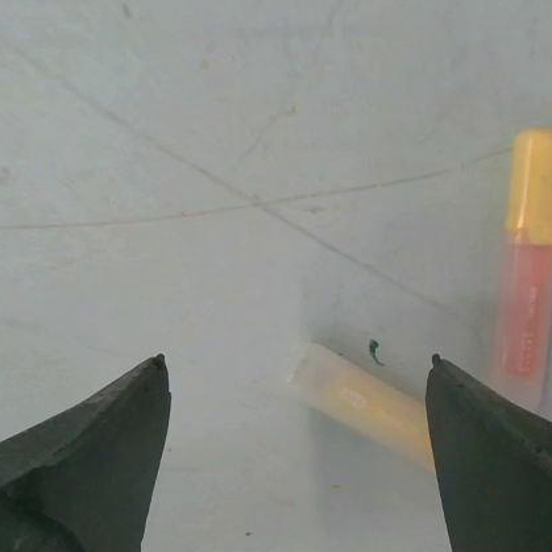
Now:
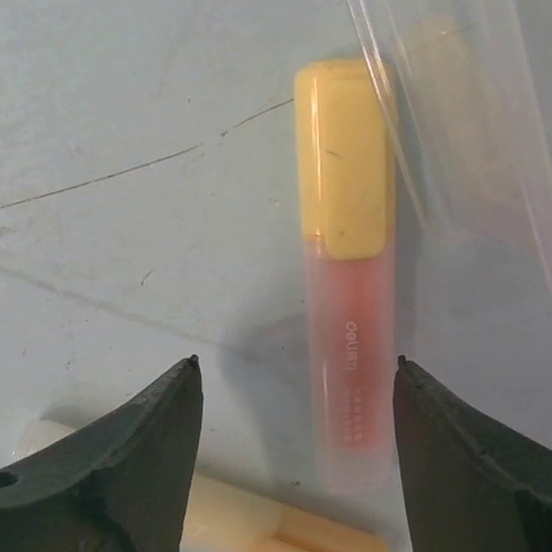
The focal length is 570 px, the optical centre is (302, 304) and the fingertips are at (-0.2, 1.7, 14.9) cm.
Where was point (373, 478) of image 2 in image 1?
[530, 401]
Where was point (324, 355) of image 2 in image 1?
[512, 308]
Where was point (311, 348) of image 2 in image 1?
[502, 304]
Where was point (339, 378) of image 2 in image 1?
[520, 325]
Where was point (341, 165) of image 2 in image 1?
[545, 186]
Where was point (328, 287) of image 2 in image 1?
[522, 263]
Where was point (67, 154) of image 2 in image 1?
[368, 167]
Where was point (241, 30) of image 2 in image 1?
[485, 107]
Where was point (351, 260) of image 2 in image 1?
[541, 245]
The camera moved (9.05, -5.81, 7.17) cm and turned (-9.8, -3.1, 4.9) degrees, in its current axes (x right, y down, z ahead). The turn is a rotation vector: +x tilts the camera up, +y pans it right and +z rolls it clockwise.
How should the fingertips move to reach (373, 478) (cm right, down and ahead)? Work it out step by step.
In image 1: (530, 401)
Lens distortion: small
Without the rotation = (530, 401) rotated by (9.8, 3.1, -4.9) degrees = (567, 282)
Disparity in y = 282 - 478 = -196 px
Pixels from centre = 282 - 304 = -22 px
Depth = (focal length * move down - pixels from centre * move ahead) / disparity = (570 * (-5.81) - (-22) * 7.17) / (-196) = (-3311.7 - (-157.74)) / (-196) = -3153.96 / (-196) = 16.1 cm
Right of the camera = (x - centre x) * depth / focal length = (373 - 302) * 16.1 / 570 = 2.0 cm
Down from the camera = (y - centre y) * depth / focal length = (478 - 304) * 16.1 / 570 = 4.9 cm
From the fingertips = (right, down, depth) - fingertips = (2.0, 4.9, 16.1) - (-0.2, 1.7, 14.9) = (2.2, 3.2, 1.2) cm
Between the fingers? no
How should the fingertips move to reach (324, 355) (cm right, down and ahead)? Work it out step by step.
In image 1: (512, 308)
Lens distortion: small
Without the rotation = (512, 308) rotated by (9.8, 3.1, -4.9) degrees = (547, 189)
Disparity in x = 547 - 324 = 223 px
Pixels from centre = 547 - 302 = 245 px
Depth = (focal length * move right - pixels from centre * move ahead) / disparity = (570 * 9.05 - 245 * 7.17) / 223 = (5158.5 - 1756.65) / 223 = 3401.85 / 223 = 15.3 cm
Right of the camera = (x - centre x) * depth / focal length = (324 - 302) * 15.3 / 570 = 0.6 cm
Down from the camera = (y - centre y) * depth / focal length = (355 - 304) * 15.3 / 570 = 1.4 cm
From the fingertips = (right, down, depth) - fingertips = (0.6, 1.4, 15.3) - (-0.2, 1.7, 14.9) = (0.8, -0.3, 0.4) cm
Between the fingers? yes
